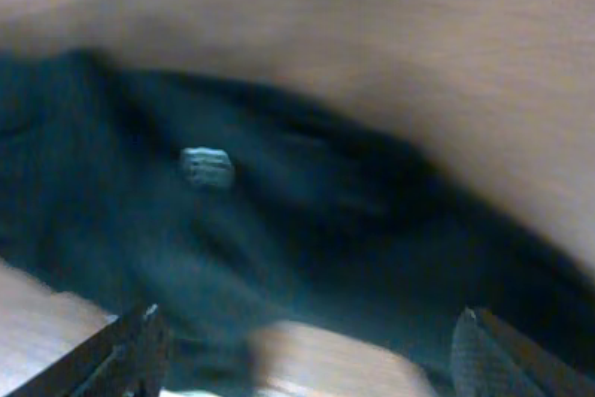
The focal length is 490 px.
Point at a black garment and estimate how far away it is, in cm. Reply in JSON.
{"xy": [20, 152], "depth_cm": 32.1}
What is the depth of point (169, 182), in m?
0.280
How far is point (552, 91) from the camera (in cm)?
21.3
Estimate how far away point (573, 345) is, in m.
0.199
